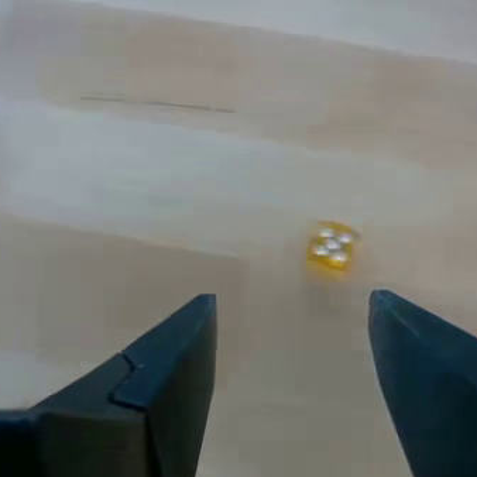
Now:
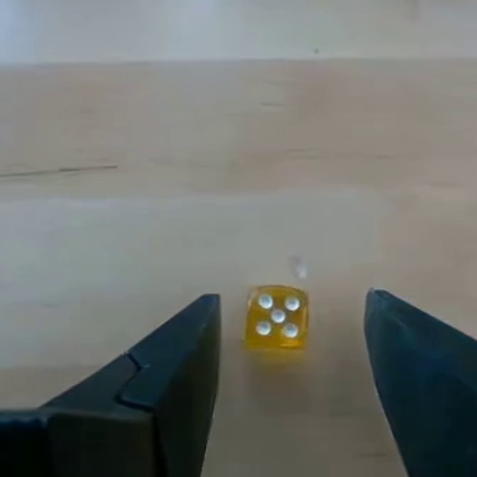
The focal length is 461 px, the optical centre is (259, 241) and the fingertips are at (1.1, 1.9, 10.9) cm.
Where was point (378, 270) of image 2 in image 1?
[407, 234]
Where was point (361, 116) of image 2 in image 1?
[434, 107]
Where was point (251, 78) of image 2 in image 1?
[355, 60]
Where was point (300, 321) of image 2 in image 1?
[349, 251]
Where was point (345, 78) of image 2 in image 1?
[430, 73]
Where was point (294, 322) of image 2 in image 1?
[344, 250]
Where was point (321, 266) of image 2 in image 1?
[369, 218]
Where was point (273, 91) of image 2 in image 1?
[369, 73]
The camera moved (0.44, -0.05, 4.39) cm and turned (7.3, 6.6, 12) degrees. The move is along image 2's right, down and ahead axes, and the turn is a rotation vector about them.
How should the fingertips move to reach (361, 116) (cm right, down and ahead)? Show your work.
Same point in image 1: (434, 107)
Lens distortion: small
Corrected for the turn = (434, 107) rotated by (-7.3, -6.6, -12) degrees = (348, 146)
Shift in y = 146 − 116 = 30 px
Pixels from centre = 146 − 241 = -95 px
Depth = (focal length × move down − pixels from centre × move ahead) / shift = (461 × (-0.05) − (-95) × 4.39) / 30 = (-23.05 − (-417.05)) / 30 = 394 / 30 = 13.1 cm
Right of the camera = (x − centre x) × depth / focal length = (361 − 259) × 13.1 / 461 = 2.9 cm
Down from the camera = (y − centre y) × depth / focal length = (116 − 241) × 13.1 / 461 = -3.6 cm
Offset = (right, down, depth) − fingertips = (2.9, -3.6, 13.1) − (1.1, 1.9, 10.9) = (1.8, -5.5, 2.2) cm
Is that point where the fingertips would close? no
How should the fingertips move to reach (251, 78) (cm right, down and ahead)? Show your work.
Same point in image 1: (355, 60)
Lens distortion: small
Corrected for the turn = (355, 60) rotated by (-7.3, -6.6, -12) degrees = (267, 117)
Shift in y = 117 − 78 = 39 px
Pixels from centre = 117 − 241 = -124 px
Depth = (focal length × move down − pixels from centre × move ahead) / shift = (461 × (-0.05) − (-124) × 4.39) / 39 = (-23.05 − (-544.36)) / 39 = 521.31 / 39 = 13.4 cm
Right of the camera = (x − centre x) × depth / focal length = (251 − 259) × 13.4 / 461 = -0.2 cm
Down from the camera = (y − centre y) × depth / focal length = (78 − 241) × 13.4 / 461 = -4.7 cm
Offset = (right, down, depth) − fingertips = (-0.2, -4.7, 13.4) − (1.1, 1.9, 10.9) = (-1.3, -6.6, 2.5) cm
Is that point where the fingertips would close? no
